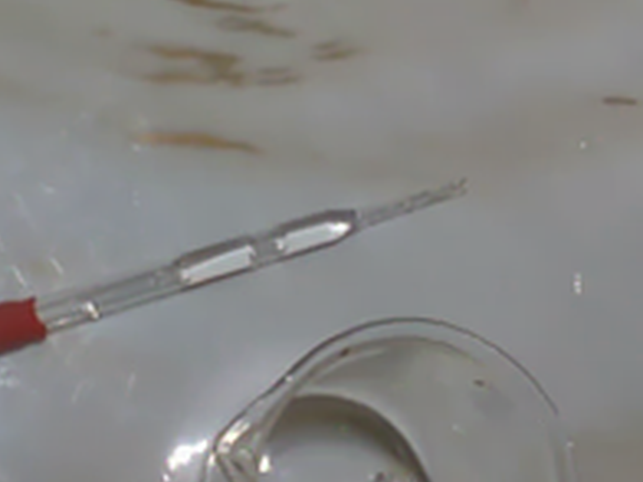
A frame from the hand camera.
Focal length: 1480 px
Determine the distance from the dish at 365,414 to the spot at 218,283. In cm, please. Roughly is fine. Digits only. 4
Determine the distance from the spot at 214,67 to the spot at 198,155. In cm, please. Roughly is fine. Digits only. 2
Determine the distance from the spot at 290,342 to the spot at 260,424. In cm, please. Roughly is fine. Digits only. 2
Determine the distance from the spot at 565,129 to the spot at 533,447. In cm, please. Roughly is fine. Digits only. 8
